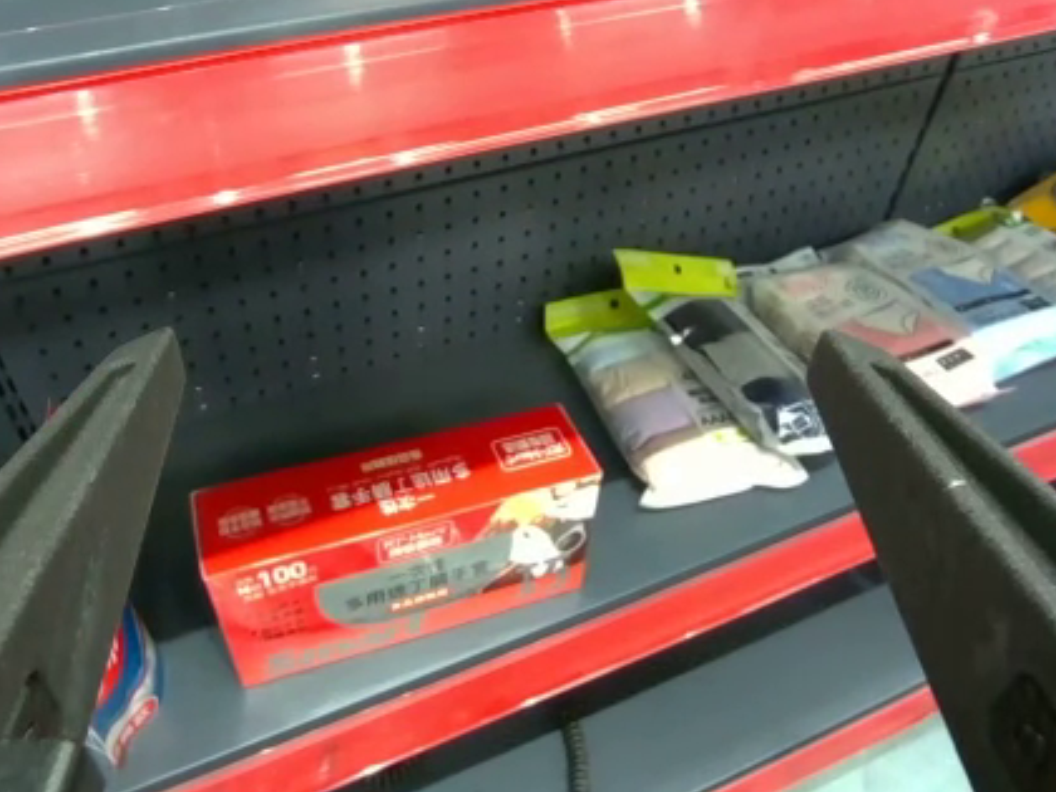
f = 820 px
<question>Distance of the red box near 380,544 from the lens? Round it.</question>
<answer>47 centimetres</answer>
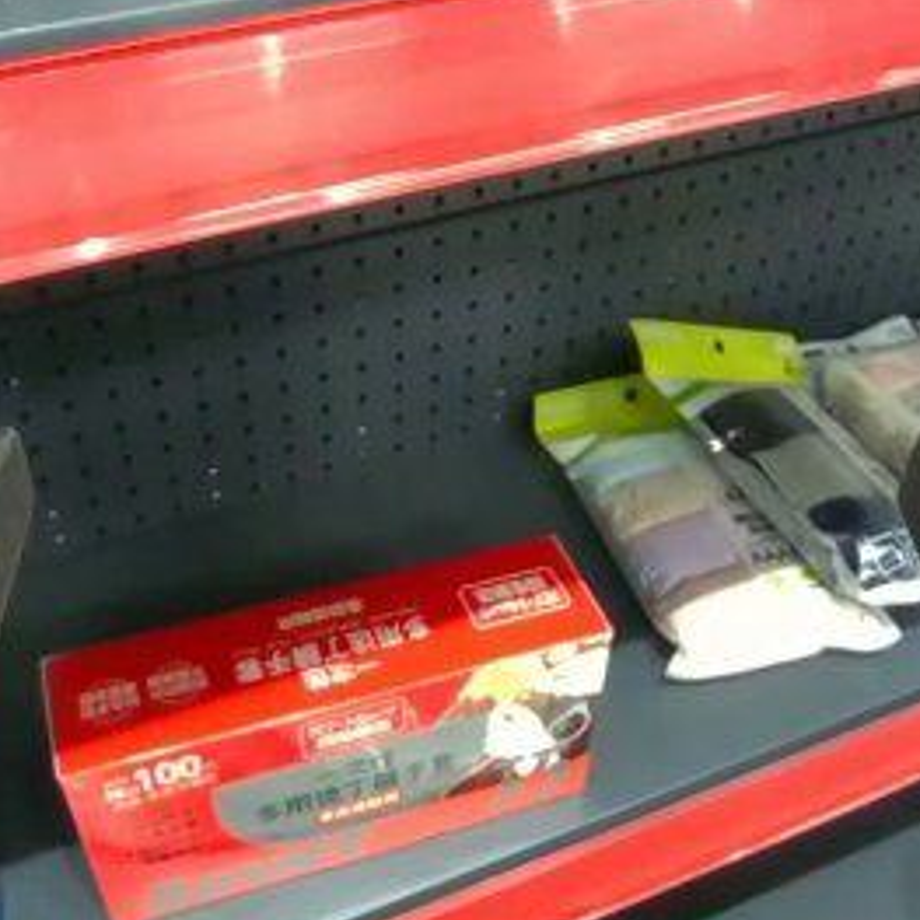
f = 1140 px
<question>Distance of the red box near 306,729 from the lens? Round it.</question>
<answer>47 centimetres</answer>
